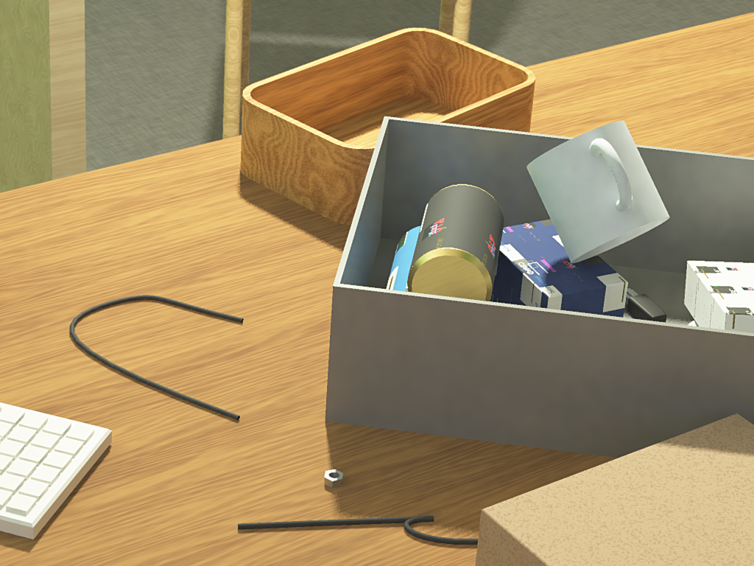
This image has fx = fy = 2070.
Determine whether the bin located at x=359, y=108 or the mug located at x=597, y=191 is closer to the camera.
the mug
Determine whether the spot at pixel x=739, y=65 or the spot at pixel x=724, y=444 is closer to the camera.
the spot at pixel x=724, y=444
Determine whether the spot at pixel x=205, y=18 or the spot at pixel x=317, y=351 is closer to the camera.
the spot at pixel x=317, y=351
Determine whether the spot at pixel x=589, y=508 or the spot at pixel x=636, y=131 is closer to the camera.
the spot at pixel x=589, y=508
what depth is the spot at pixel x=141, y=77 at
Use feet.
13.3 feet
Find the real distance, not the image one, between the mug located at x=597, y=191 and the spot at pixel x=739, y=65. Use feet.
2.2 feet
